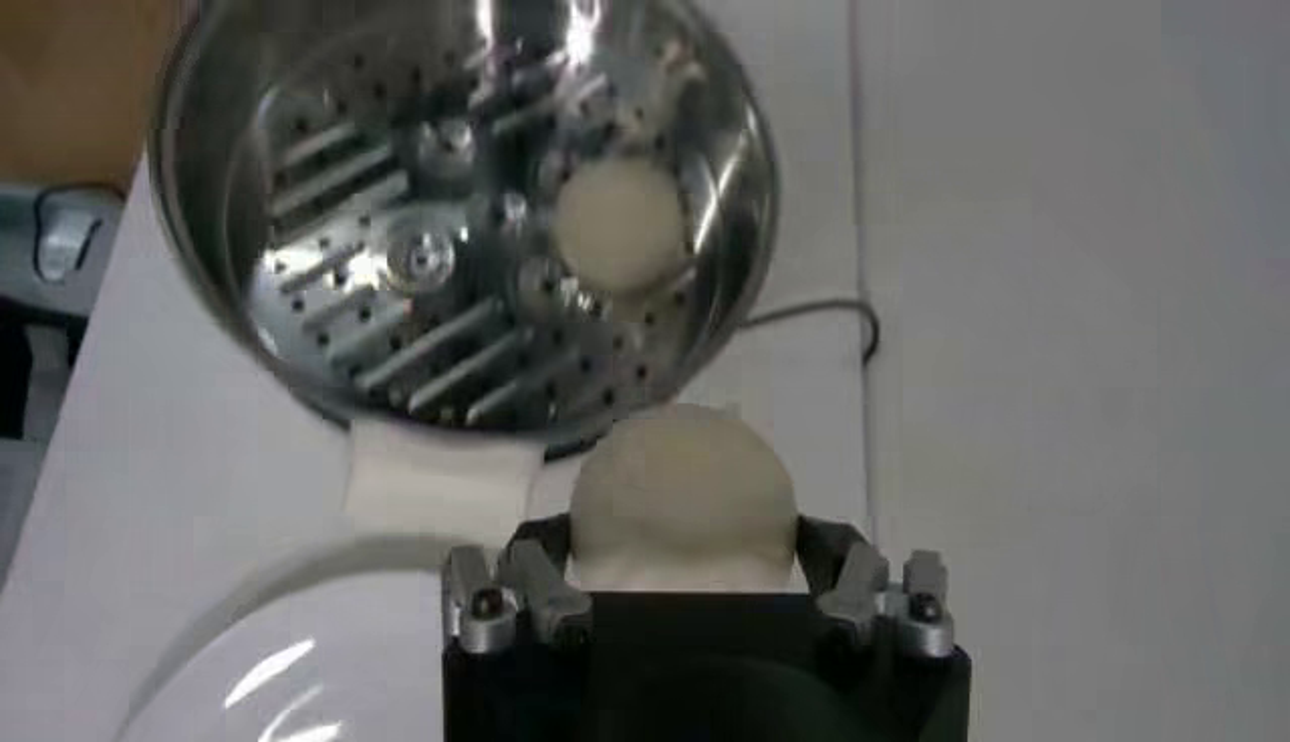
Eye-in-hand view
The breadth of the smooth cream-white dough bun at (619, 216) is about 7.4 cm.
The smooth cream-white dough bun at (619, 216) lies at roughly 35.9 cm from the camera.
